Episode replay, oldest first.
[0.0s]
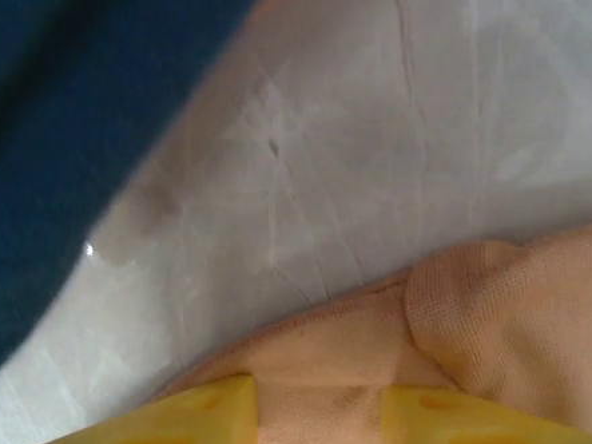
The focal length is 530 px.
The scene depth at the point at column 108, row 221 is 0.086 metres.
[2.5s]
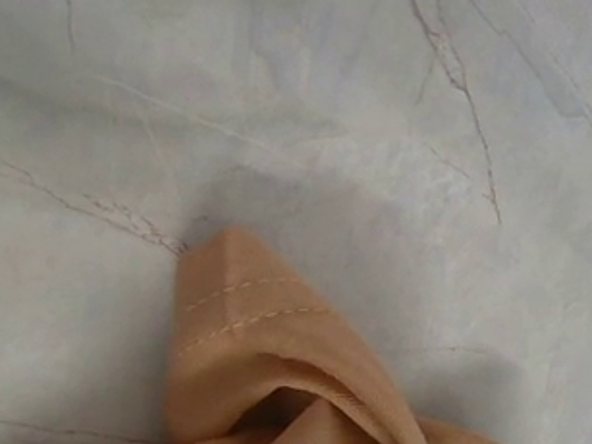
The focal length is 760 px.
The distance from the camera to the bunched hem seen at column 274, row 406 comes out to 0.141 metres.
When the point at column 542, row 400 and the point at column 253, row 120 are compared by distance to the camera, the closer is the point at column 253, row 120.
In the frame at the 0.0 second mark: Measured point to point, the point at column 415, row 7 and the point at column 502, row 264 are 0.039 metres apart.
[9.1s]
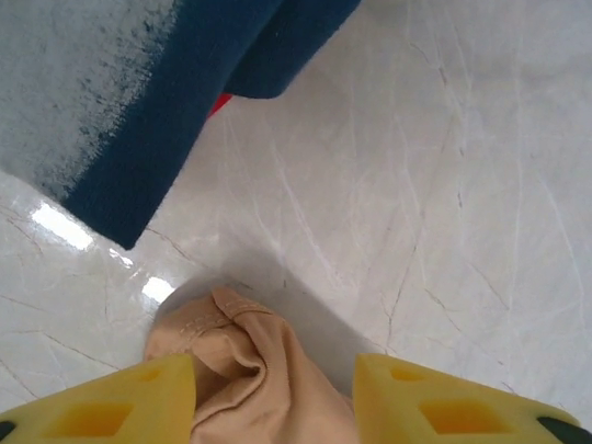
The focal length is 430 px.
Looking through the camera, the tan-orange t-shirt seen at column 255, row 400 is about 0.135 metres away.
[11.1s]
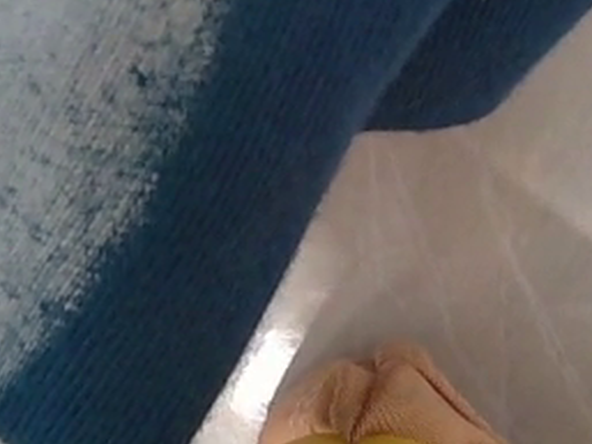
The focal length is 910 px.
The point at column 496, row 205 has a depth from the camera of 0.113 metres.
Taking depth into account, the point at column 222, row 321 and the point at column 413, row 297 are 0.061 metres apart.
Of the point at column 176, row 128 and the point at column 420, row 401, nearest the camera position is the point at column 176, row 128.
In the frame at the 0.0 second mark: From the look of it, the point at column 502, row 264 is 0.077 metres from the camera.
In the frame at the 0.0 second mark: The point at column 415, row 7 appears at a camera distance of 0.069 metres.
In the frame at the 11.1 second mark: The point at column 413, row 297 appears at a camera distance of 0.119 metres.
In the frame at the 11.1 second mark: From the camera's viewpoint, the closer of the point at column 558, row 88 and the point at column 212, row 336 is the point at column 212, row 336.
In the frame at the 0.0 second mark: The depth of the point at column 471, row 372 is 0.081 metres.
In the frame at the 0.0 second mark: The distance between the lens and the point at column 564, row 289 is 0.077 metres.
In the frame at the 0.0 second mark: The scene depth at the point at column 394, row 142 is 0.076 metres.
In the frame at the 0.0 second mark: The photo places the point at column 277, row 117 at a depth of 0.077 metres.
